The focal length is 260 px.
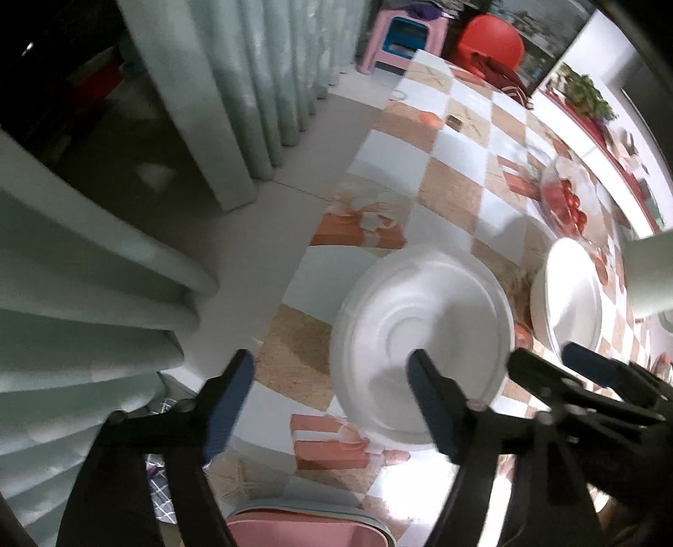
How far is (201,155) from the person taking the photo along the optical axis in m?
0.504

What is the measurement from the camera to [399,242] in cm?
20.8

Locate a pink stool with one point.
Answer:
(376, 40)

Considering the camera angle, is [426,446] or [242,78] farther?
[242,78]

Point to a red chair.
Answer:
(492,38)

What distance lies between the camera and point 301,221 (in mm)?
796

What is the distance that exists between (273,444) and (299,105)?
89.7 cm

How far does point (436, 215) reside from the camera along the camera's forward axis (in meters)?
0.217

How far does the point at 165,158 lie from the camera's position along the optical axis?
799mm

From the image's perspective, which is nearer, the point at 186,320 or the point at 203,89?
the point at 203,89

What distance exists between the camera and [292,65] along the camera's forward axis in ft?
1.701

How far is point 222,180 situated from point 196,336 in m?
0.469

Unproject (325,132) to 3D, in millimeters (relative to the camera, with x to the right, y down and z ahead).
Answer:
(-23, -562, 853)

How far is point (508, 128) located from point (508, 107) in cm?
6.4

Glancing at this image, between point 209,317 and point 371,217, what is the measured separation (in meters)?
0.679

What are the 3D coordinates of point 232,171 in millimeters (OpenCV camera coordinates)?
(-263, -298, 612)

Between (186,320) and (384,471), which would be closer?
(384,471)

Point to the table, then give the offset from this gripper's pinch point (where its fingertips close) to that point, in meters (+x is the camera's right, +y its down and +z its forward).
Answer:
(454, 197), offset (0.119, -0.118, 0.092)

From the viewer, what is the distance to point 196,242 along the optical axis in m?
0.758

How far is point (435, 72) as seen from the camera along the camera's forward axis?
25.8 centimetres
